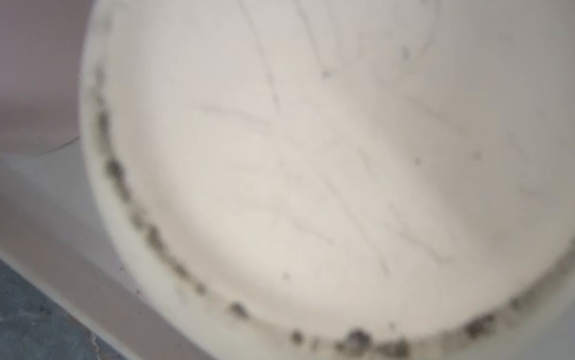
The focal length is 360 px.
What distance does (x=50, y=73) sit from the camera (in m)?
0.124

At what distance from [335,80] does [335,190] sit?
13 mm

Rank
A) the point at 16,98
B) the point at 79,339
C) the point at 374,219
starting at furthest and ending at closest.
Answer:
the point at 79,339 → the point at 16,98 → the point at 374,219

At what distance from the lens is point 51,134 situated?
142 mm

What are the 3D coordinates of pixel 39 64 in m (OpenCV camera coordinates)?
(-0.070, -0.030, 0.119)

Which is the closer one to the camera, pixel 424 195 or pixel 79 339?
pixel 424 195

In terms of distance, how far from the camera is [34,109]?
0.129m

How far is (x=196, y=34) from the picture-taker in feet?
0.163

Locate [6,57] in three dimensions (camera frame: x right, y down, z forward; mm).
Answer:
(-73, -29, 111)

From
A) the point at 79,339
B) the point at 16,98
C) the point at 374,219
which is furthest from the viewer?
the point at 79,339

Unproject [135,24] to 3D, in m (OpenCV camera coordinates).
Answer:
(-0.018, -0.017, 0.049)

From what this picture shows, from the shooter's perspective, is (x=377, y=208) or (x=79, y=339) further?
(x=79, y=339)

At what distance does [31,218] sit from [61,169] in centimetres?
1.9

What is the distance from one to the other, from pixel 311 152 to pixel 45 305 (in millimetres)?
141

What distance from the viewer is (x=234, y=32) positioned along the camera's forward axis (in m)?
0.050

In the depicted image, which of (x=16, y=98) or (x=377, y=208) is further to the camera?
(x=16, y=98)

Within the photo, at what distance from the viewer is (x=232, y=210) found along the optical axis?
0.150 feet

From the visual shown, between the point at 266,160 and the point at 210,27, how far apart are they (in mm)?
17

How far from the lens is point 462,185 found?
44mm

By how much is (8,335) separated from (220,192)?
0.143m

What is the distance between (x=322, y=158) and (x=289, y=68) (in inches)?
0.46

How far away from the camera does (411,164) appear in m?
0.045

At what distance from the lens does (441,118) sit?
4.6cm
